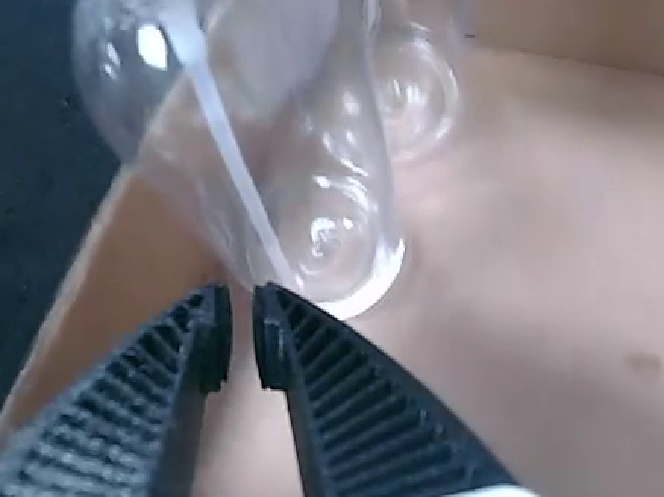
What's the depth to the surface at (147,482)? A rough figure will do. approx. 85 mm
What depth would a depth sensor at the camera report for the surface at (661,93)? A rough figure will do. approx. 165 mm
How much is the distance from the surface at (147,482) to the surface at (97,264)? A rough figure will do. approx. 48 mm
Does the surface at (87,208) fall at a range of less than 100 mm from the camera? (yes/no) no
